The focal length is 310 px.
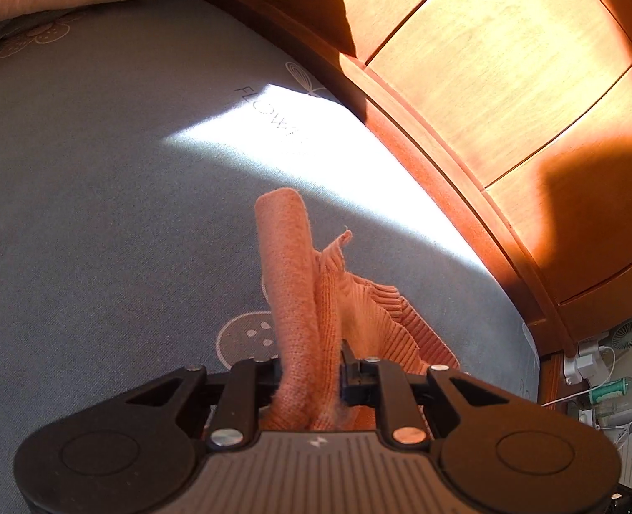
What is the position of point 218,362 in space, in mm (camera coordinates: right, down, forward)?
(-71, 76, 210)

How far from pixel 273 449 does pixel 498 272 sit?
1.680 feet

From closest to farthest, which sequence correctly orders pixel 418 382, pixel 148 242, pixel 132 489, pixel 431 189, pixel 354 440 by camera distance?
pixel 132 489 → pixel 354 440 → pixel 418 382 → pixel 148 242 → pixel 431 189

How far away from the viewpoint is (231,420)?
0.212ft

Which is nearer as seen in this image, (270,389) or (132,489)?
(132,489)

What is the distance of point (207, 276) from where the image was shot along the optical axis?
0.764 feet

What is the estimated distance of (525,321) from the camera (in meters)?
0.48

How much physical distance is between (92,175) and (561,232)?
59.1 centimetres

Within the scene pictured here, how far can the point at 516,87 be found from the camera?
308 mm

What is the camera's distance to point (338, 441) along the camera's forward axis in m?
0.06

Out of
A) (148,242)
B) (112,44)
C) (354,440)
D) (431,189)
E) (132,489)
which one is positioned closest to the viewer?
(132,489)

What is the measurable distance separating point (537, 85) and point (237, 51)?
424 millimetres

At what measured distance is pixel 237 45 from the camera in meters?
0.39

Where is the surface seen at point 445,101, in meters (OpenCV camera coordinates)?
(0.180, -0.220, 0.372)

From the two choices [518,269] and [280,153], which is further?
[518,269]

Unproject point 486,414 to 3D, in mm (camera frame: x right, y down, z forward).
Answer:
(40, 37, 59)

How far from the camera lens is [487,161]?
38.7 centimetres

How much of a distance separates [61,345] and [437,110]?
495 mm

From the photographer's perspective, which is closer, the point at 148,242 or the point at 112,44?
the point at 148,242

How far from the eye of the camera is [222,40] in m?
0.38

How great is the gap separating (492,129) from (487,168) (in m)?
0.06

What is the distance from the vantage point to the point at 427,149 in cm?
41.3

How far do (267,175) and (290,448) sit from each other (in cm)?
28.0
